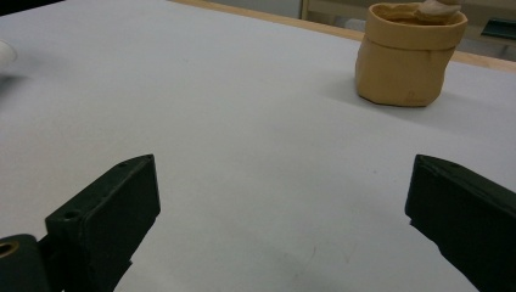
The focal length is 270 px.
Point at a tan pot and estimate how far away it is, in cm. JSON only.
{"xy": [407, 48], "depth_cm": 21.2}
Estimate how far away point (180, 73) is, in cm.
30.0
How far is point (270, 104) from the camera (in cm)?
25.7
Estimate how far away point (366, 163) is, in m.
0.20
